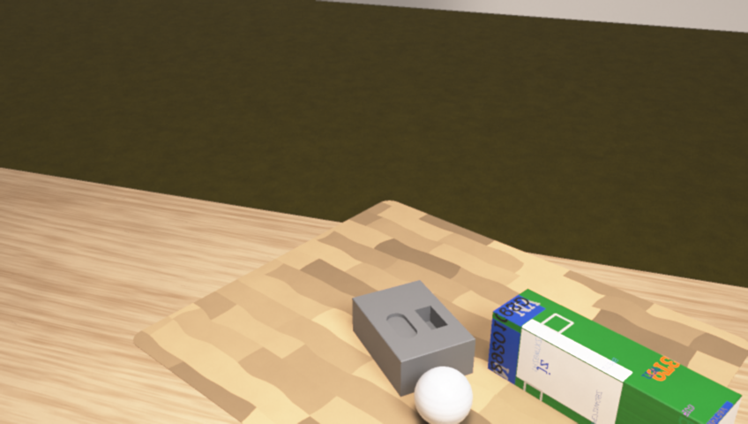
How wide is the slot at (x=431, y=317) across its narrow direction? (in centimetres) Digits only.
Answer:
1.4
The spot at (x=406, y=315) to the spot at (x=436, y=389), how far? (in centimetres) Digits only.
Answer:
8.8
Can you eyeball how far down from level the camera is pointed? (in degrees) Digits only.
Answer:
28
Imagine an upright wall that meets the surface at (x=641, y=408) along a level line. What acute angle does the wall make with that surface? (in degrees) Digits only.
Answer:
0
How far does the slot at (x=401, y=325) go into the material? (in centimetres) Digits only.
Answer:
0.3
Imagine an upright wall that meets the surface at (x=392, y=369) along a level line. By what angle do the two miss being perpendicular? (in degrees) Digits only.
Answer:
90
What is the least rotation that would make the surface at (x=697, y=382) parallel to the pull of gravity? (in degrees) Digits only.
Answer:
90
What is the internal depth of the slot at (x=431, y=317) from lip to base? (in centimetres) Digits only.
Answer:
1.5
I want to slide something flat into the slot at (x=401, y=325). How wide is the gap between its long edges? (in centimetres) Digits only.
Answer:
1.5
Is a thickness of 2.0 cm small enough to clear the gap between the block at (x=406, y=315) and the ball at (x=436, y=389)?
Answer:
No.
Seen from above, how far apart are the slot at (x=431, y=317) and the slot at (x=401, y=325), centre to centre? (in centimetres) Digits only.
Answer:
2.5
